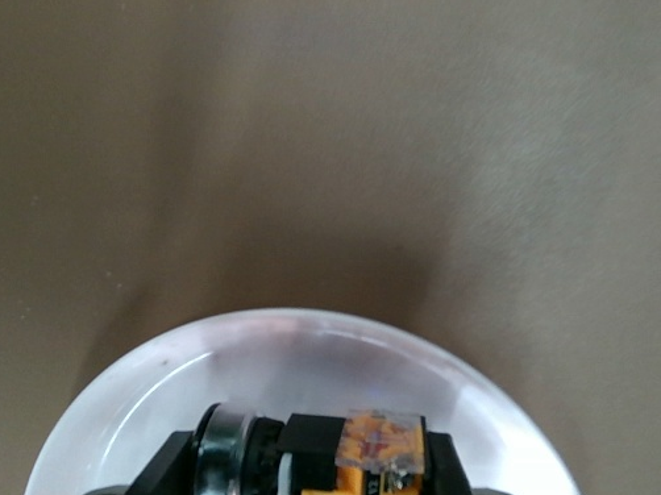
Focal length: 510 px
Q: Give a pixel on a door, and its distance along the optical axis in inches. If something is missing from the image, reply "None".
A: None
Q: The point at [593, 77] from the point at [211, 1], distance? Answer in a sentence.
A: Measured point to point, the point at [593, 77] and the point at [211, 1] are 4.6 inches apart.
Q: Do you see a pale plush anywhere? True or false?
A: false
